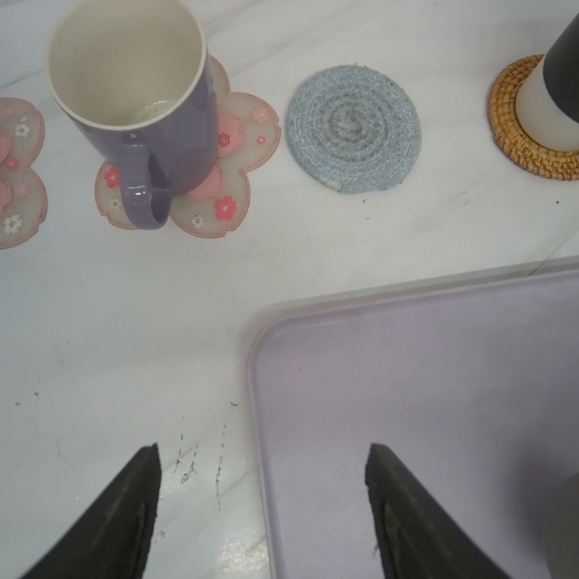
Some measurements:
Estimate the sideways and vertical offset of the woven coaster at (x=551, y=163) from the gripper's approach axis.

22.5 cm to the right / 5.0 cm up

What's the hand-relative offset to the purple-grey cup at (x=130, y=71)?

9.2 cm to the left / 10.8 cm up / 19.7 cm forward

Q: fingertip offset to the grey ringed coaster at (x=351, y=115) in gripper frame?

7.0 cm to the right / 8.2 cm up / 22.7 cm forward

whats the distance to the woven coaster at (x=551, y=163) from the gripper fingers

30.8 cm

